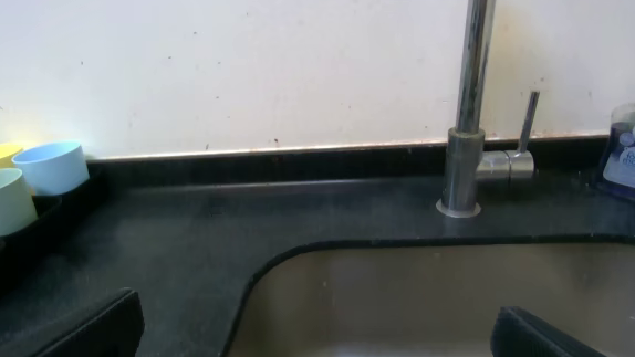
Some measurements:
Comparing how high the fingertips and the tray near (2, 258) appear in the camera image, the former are lower.
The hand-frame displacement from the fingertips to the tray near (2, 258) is 12.3 inches left, 5.9 inches down and 8.0 inches forward.
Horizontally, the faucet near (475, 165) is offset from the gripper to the right.
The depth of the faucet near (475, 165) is 15.1 inches.
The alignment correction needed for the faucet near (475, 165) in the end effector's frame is 6.4 inches right and 3.2 inches down.
